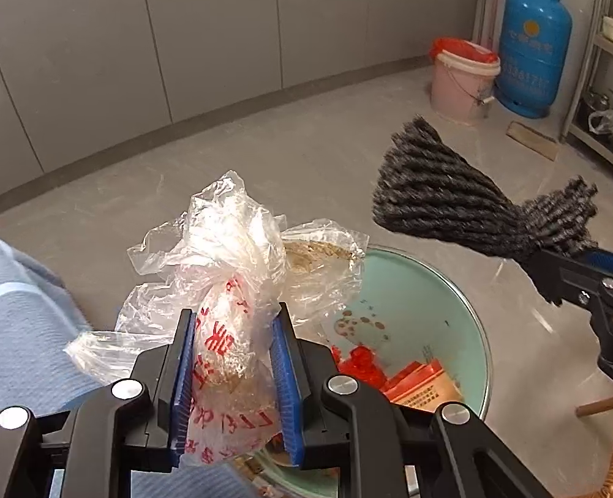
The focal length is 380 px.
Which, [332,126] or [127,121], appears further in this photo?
[332,126]

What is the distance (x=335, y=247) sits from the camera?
13.3 centimetres

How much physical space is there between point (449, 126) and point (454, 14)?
72.6 centimetres

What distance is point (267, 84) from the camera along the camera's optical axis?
1.161 m

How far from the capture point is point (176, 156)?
1062 mm

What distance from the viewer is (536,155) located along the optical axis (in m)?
1.177

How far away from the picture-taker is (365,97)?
4.419ft

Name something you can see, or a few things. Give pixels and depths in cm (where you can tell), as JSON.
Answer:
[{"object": "basin", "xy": [430, 287], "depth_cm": 32.6}, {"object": "crumpled clear plastic bag", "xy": [234, 287]}, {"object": "blue gas cylinder", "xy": [534, 42]}, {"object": "orange packet", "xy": [424, 388], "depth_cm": 29.0}, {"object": "pink bucket", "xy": [460, 79], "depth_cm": 112.2}]

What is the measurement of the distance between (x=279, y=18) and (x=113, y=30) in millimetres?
512

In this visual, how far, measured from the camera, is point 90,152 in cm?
94.3

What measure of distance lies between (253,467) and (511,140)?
138.7cm

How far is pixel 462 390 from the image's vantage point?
29.4 cm

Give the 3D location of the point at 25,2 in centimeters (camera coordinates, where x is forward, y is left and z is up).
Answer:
(55.6, 62.5, 58.2)

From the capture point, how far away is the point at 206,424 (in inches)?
3.87

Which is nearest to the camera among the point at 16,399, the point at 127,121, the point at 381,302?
the point at 16,399

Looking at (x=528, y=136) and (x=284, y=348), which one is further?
(x=528, y=136)

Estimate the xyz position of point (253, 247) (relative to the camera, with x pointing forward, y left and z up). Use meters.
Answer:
(0.113, 0.016, 0.000)

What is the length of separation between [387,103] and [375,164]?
0.401 meters
